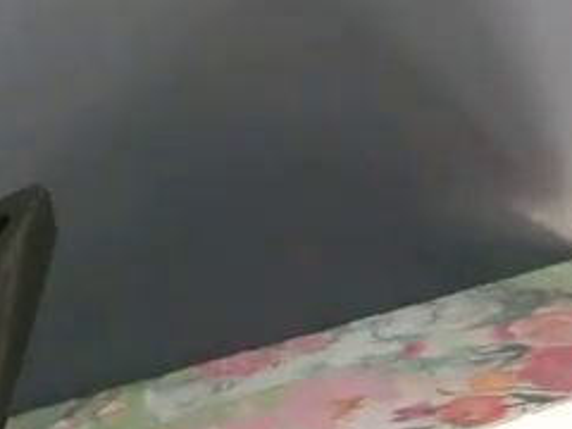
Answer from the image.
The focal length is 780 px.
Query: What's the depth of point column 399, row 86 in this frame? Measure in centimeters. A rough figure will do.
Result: 16 centimetres.
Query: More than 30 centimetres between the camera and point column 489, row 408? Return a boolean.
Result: False
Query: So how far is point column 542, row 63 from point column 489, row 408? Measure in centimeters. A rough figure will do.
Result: 9 centimetres.
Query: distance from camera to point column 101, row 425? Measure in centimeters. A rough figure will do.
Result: 14 centimetres.
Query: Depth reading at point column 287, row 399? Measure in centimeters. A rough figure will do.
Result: 13 centimetres.
